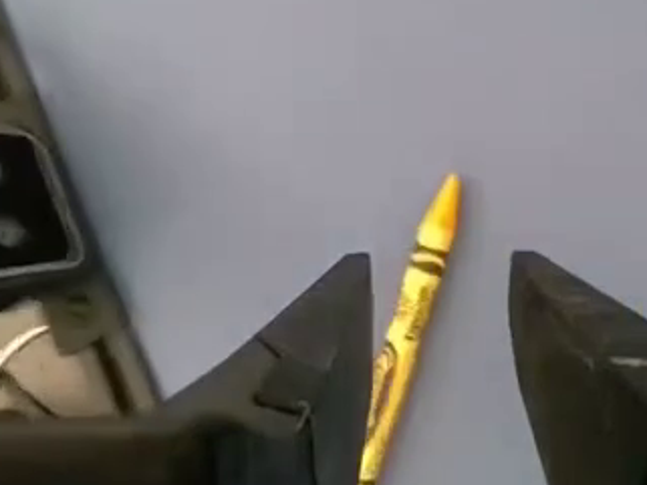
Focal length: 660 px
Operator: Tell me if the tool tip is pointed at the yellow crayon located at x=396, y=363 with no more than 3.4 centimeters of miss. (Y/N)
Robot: N
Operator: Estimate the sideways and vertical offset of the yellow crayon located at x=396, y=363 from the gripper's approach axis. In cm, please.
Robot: 0.8 centimeters left, 4.8 centimeters down.
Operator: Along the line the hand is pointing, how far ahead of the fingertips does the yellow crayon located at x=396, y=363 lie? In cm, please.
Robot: Approx. 4.2 centimeters.
